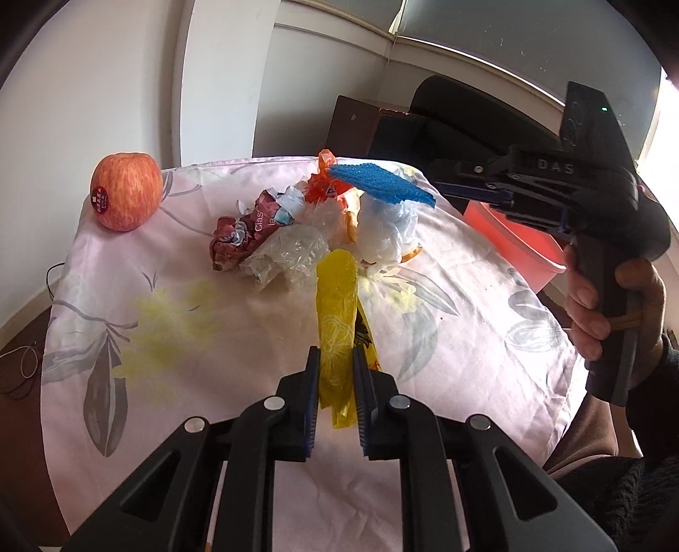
depth of the dark red crumpled paper wrapper at (244,233) relative to the flowered tablecloth at (203,339), how much more
In mm, please.

approx. 27 millimetres

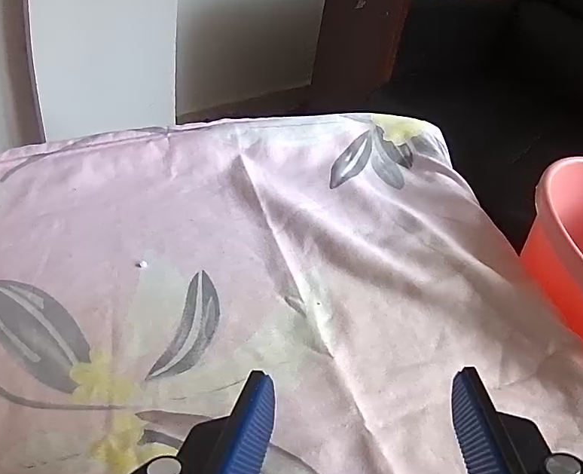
depth of the flowered cloth at (234,243) relative to the surface at (127,470), how much more
In mm, please.

approx. 99 millimetres

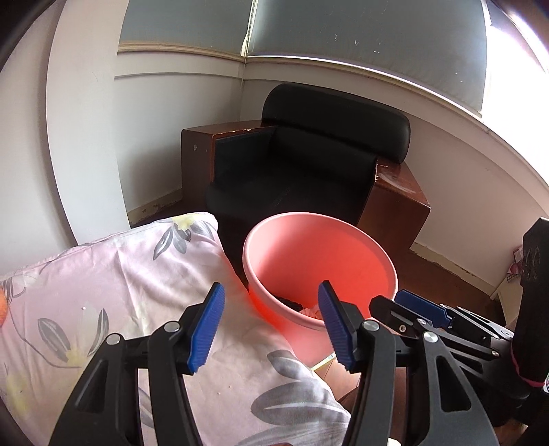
depth of the surface at (194,114) relative to the surface at (252,149), how much more
In mm, please.

approx. 162 millimetres

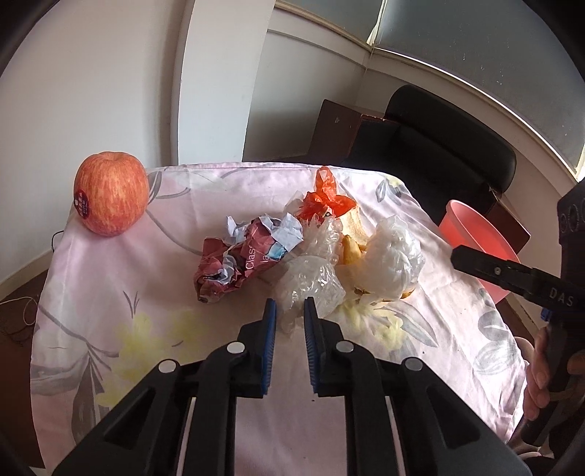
depth of the orange wrapper at (324,201) relative to the floral tablecloth at (146,311), how much more
In mm, please.

approx. 59 millimetres

